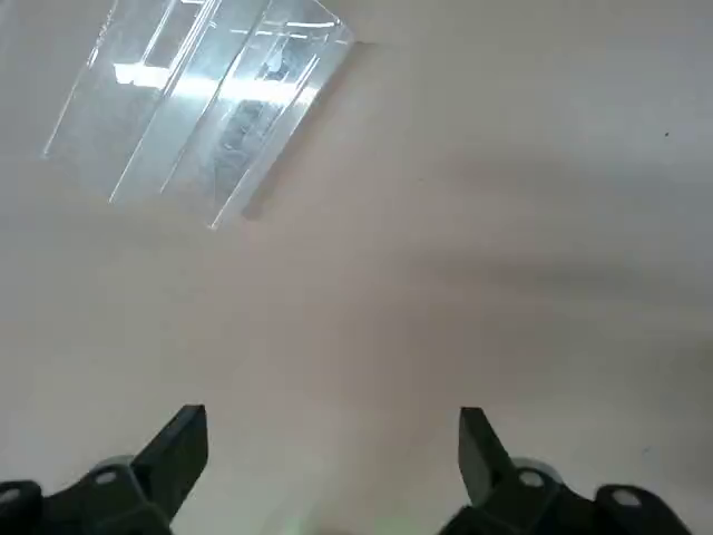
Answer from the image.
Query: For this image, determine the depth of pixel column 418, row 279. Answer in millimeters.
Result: It's roughly 508 mm from the lens.
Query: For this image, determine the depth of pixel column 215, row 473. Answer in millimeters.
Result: It's roughly 639 mm from the lens.
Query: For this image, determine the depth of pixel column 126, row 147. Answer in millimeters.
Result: It's roughly 491 mm from the lens.
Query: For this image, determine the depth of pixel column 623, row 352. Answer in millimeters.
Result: It's roughly 509 mm from the lens.
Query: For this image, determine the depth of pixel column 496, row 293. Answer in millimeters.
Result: It's roughly 503 mm from the lens.
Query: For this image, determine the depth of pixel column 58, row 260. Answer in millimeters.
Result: It's roughly 552 mm from the lens.
